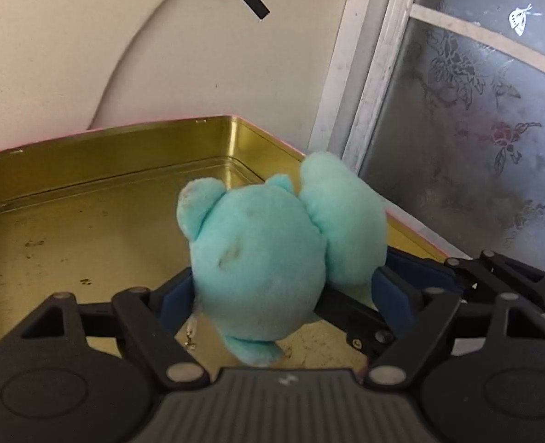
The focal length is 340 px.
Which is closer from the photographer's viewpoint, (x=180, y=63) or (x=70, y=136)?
(x=70, y=136)

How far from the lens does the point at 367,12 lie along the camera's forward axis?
0.427 metres

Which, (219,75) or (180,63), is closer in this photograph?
(180,63)

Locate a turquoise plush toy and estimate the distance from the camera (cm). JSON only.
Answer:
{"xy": [266, 252], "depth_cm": 10.8}

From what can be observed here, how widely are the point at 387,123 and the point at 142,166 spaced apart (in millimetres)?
383

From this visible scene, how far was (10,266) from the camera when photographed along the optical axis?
0.216 meters

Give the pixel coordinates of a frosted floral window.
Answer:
[501, 104]

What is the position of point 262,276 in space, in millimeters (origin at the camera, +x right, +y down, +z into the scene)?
(-3, 17, 107)

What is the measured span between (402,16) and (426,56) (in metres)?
0.072

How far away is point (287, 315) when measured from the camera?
4.47 inches

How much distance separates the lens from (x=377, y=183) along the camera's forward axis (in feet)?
1.888

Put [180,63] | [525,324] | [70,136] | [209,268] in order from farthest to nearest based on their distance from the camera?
[180,63], [70,136], [209,268], [525,324]

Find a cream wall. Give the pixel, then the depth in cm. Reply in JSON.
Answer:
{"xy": [41, 35], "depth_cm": 24.3}

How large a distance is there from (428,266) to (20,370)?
161 millimetres

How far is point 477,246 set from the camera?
44.7 cm

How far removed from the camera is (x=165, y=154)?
14.09 inches

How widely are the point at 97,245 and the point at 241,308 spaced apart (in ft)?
0.668

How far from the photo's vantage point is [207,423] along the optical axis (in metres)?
0.049

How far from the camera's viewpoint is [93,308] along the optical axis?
0.091 metres

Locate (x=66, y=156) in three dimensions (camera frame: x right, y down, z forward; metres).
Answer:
(-0.201, -0.059, 0.288)
